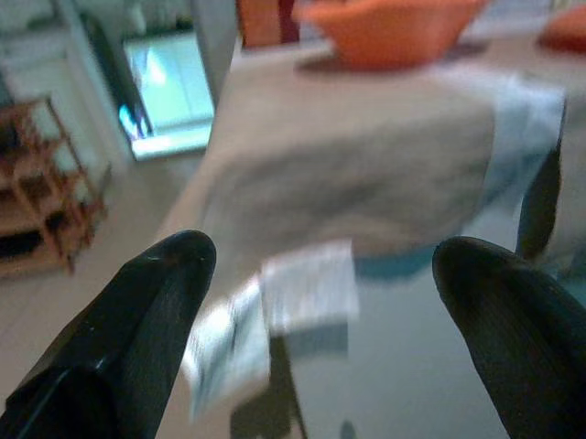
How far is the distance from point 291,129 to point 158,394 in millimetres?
201

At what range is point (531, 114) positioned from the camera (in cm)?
23.6

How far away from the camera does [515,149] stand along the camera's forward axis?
0.25 meters

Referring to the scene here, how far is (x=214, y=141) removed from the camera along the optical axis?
24.8 cm

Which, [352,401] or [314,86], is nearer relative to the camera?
[314,86]

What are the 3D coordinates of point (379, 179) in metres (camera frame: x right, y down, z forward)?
(0.055, -0.026, 0.247)

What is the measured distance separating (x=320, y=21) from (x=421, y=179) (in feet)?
0.57

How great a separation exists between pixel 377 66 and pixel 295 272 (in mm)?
213

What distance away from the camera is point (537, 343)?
0.06 meters

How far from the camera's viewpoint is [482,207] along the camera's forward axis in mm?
280

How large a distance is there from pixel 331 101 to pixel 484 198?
136mm

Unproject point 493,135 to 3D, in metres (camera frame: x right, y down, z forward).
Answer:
(0.127, -0.053, 0.239)

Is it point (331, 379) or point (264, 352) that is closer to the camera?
point (264, 352)

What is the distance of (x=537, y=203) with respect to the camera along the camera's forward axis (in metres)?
0.28

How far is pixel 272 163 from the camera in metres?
0.24

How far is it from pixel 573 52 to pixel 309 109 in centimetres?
22.6

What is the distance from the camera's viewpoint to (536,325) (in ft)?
0.21

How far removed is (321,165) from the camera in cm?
24.0

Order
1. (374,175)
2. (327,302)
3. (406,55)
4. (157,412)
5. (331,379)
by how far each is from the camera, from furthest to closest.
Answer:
(331,379), (406,55), (327,302), (374,175), (157,412)

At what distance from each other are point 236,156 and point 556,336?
19.9cm

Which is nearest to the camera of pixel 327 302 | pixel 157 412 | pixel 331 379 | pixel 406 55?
pixel 157 412

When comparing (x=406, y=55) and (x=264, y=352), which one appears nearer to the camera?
(x=264, y=352)

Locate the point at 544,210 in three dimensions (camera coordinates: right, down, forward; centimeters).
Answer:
(18.7, -0.5, 27.9)
